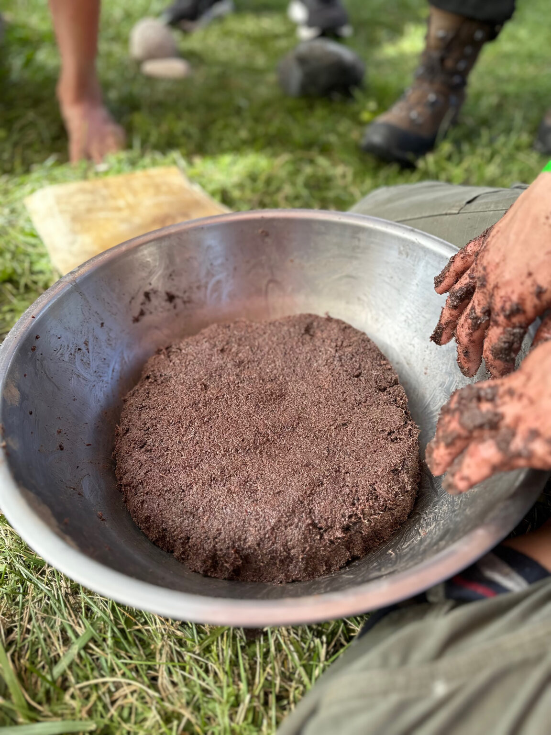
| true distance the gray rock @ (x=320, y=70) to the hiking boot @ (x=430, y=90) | 10.4 in |
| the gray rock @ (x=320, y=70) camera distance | 54.6 in |
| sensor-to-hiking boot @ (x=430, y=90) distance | 47.2 in |
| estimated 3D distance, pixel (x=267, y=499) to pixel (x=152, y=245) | 11.5 in |
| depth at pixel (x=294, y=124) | 52.2 in |
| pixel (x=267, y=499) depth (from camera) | 27.2 in |
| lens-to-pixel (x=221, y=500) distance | 27.3 in |
